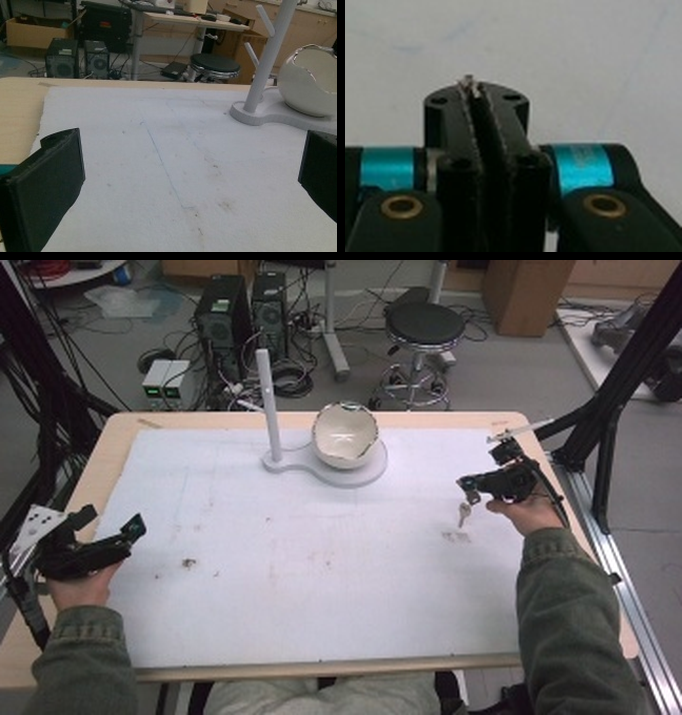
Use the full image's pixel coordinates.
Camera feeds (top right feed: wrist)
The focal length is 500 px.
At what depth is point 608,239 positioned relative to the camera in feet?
0.223

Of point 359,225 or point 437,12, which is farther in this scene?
point 437,12

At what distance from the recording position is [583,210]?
0.243ft

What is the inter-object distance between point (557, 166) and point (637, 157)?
127 millimetres

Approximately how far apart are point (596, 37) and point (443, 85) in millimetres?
70

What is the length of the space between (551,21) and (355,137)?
0.101 m

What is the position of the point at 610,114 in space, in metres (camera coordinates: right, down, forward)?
(0.038, -0.005, 0.214)

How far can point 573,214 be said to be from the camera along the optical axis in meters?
0.073

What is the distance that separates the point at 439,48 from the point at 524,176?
14.9cm

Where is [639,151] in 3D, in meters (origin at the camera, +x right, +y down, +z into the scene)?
(0.049, 0.010, 0.209)

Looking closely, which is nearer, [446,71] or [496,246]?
[496,246]

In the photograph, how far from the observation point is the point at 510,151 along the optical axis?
86 millimetres

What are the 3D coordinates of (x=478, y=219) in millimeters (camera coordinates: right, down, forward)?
(-6, 16, 84)

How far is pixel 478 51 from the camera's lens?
221 millimetres

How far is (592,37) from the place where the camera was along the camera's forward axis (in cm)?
22.6

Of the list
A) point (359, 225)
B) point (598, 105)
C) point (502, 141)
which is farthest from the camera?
point (598, 105)

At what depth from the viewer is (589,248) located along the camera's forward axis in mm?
67

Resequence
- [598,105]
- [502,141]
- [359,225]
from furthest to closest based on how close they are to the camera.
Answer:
[598,105] > [502,141] > [359,225]

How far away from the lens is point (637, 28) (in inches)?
8.96

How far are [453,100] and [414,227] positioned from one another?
0.062 meters

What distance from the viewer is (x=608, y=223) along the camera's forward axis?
7.2 cm
